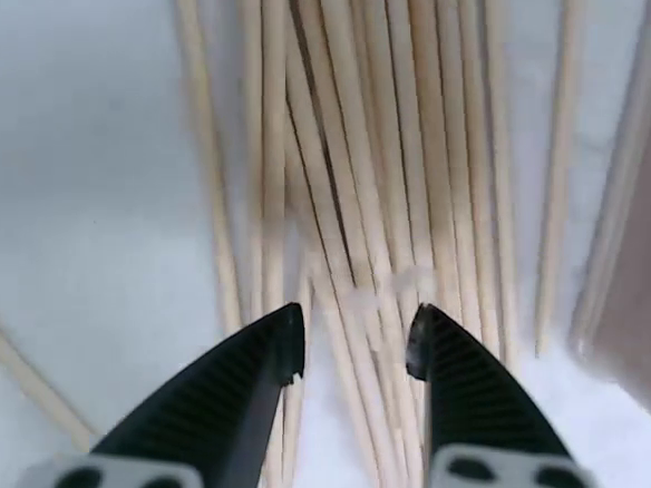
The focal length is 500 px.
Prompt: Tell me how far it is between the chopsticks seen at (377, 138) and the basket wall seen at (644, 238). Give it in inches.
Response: Around 3.9 inches.

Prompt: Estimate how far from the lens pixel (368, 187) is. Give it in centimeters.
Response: Around 15.9 centimeters.

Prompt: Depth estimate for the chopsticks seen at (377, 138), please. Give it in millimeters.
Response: It's 157 millimeters away.

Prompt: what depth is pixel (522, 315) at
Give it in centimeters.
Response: 17.6 centimeters from the camera.

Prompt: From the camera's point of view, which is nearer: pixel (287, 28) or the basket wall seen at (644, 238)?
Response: Pixel (287, 28) is nearer.

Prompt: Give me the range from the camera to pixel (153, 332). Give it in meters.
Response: Pixel (153, 332) sits about 0.167 meters away.

